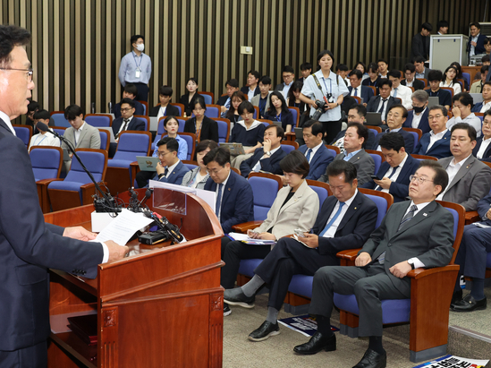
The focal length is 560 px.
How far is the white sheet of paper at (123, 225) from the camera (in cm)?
186.0
